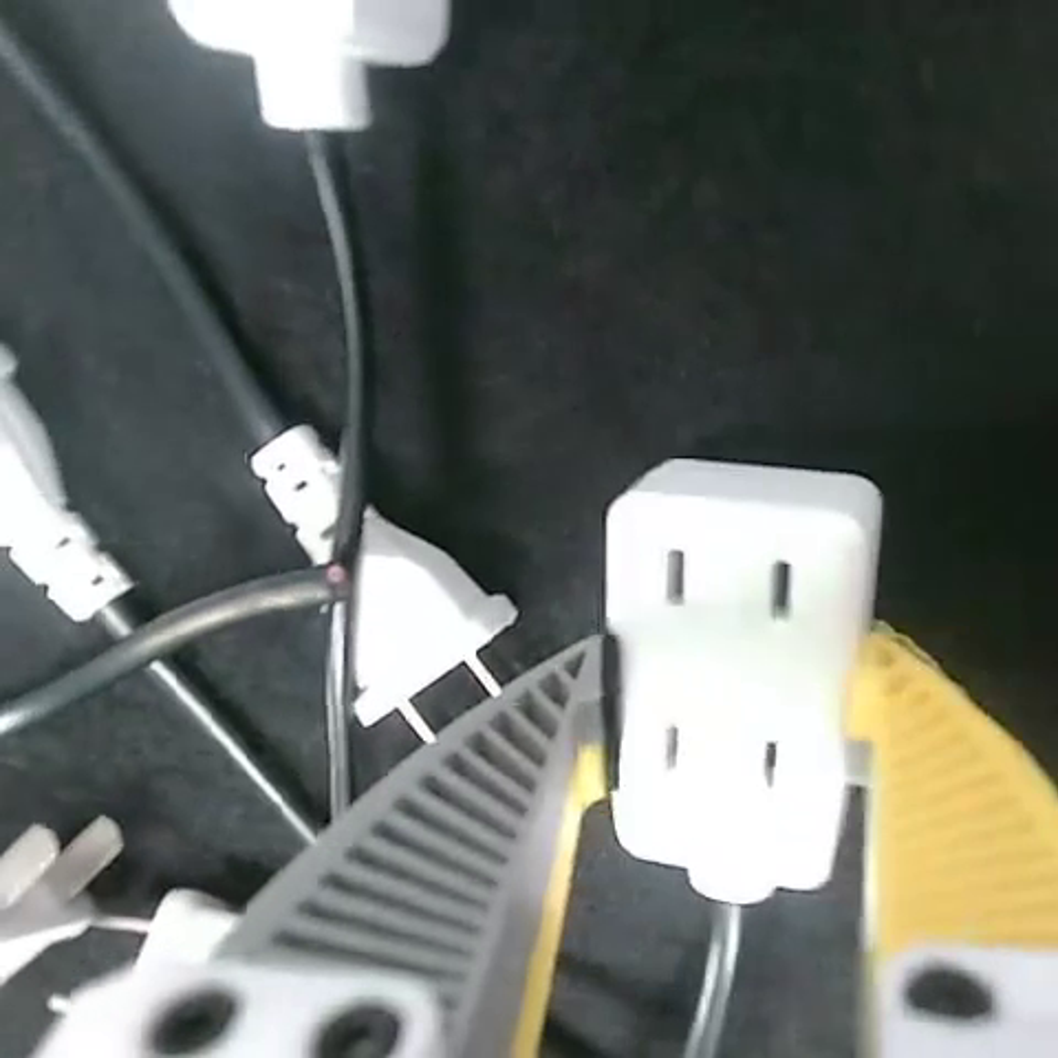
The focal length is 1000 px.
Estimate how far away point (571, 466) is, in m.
0.133
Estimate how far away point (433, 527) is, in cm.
14.0
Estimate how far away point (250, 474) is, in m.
0.143
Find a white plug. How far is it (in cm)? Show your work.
Location: (741, 567)
Edges: (712, 899), (749, 466)
Size in pixels = sqrt((749 - 712)^2 + (899 - 466)^2) = 435 px
Actual size ≈ 5.5 cm
Depth = focal length * actual size / size in pixels = 1000 * 5.5 / 435 = 12.6 cm
